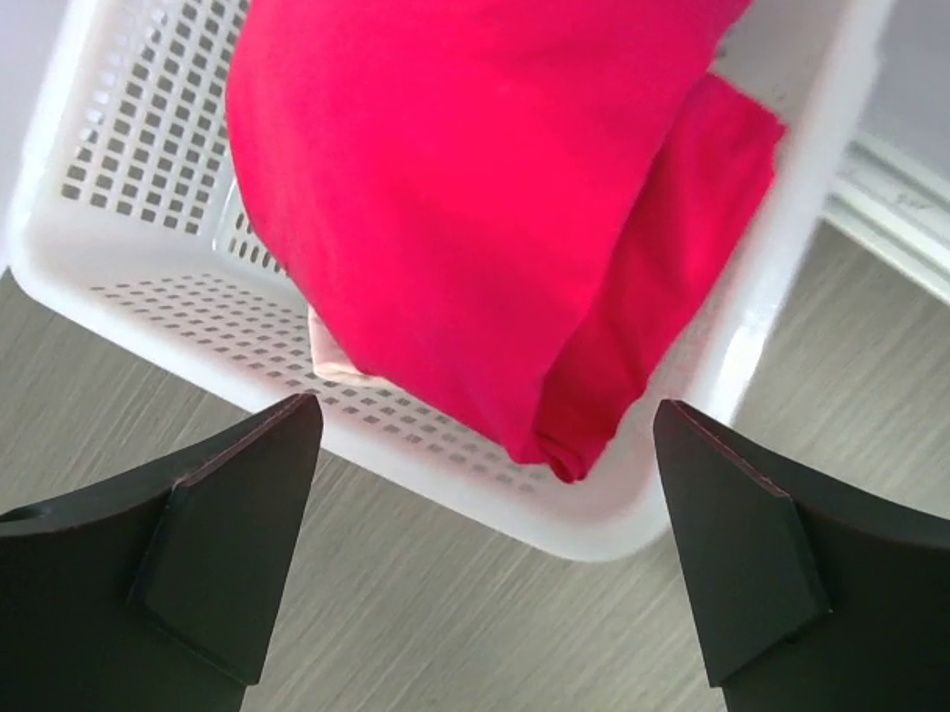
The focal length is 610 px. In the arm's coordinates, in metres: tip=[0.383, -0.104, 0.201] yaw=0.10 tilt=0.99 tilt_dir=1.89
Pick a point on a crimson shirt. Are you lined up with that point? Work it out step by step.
Crimson shirt: at (463, 167)
Spot straight below the gripper: (567, 400)
Gap right in the picture ≈ -0.025 m
Gap up in the picture ≈ 0.080 m
Picture right, in the arm's axes = (cos(yaw), sin(yaw)) = (cos(0.10), sin(0.10)) = (0.995, 0.100)
Picture up, in the arm's axes = (-sin(yaw), cos(yaw)) = (-0.100, 0.995)
Move = gap right × picture right + gap up × picture up = -0.025 × (0.995, 0.100) + 0.080 × (-0.100, 0.995) = (-0.033, 0.077) m
Goal = tip + move = (0.383, -0.104) + (-0.033, 0.077) = (0.350, -0.027) m
Distance to move = √((-0.033)² + 0.077²) = 0.084 m
Lined up (within 0.02 m)? 0.084 ≥ 0.02, so no
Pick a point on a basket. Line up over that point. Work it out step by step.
Basket: at (150, 181)
Spot straight below the gripper: (567, 400)
Gap right in the picture ≈ -0.241 m
Gap up in the picture ≈ 0.119 m
Picture right, in the arm's axes = (cos(yaw), sin(yaw)) = (cos(0.10), sin(0.10)) = (0.995, 0.100)
Picture up, in the arm's axes = (-sin(yaw), cos(yaw)) = (-0.100, 0.995)
Move = gap right × picture right + gap up × picture up = -0.241 × (0.995, 0.100) + 0.119 × (-0.100, 0.995) = (-0.252, 0.094) m
Goal = tip + move = (0.383, -0.104) + (-0.252, 0.094) = (0.131, -0.010) m
Distance to move = √((-0.252)² + 0.094²) = 0.269 m
Already lined up (within 0.02 m)? 0.269 ≥ 0.02, so no
